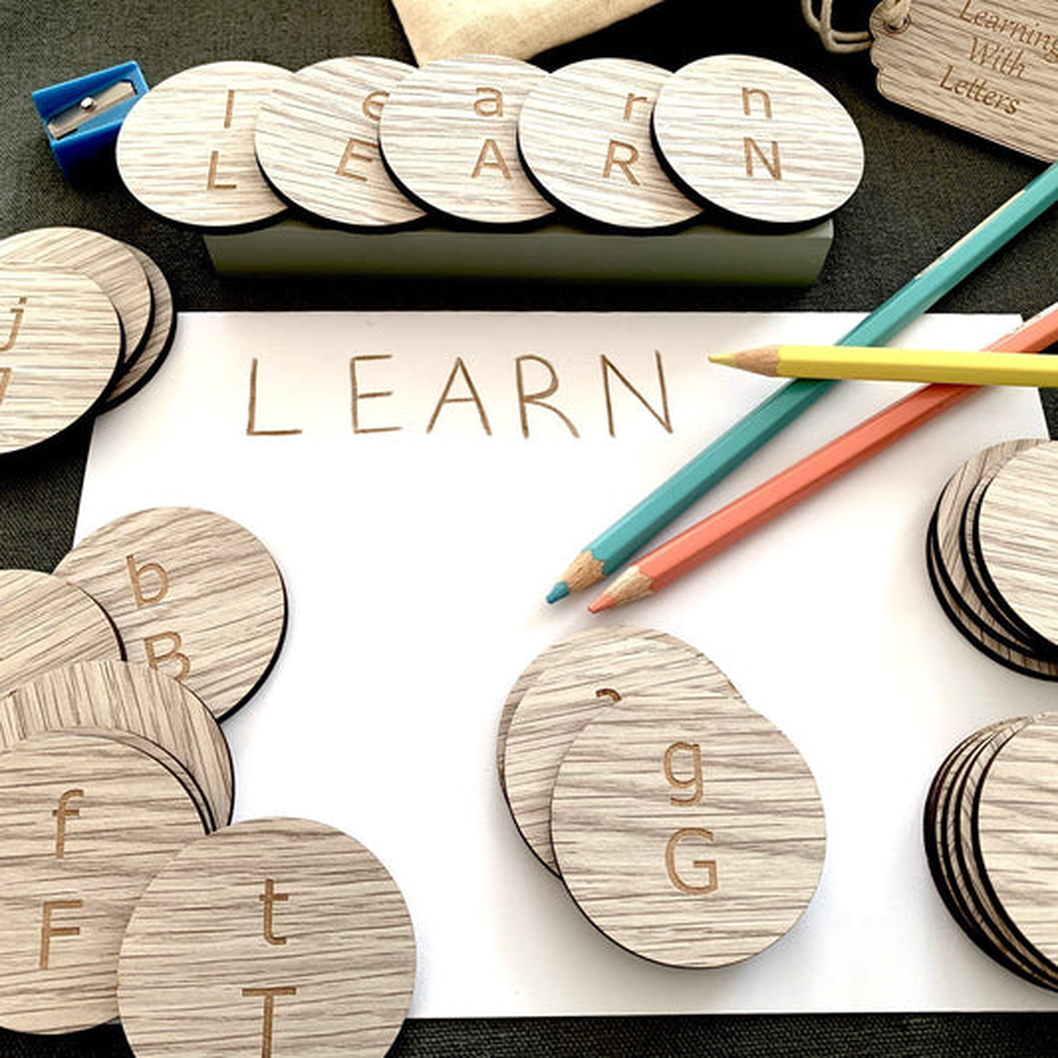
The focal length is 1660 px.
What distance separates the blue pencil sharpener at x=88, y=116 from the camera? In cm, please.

36.6

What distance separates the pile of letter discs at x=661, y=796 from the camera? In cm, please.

29.3

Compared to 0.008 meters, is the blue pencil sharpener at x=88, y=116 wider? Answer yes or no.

yes

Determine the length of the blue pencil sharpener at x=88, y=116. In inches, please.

1.1

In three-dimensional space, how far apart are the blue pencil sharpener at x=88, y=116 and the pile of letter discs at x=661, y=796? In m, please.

0.197

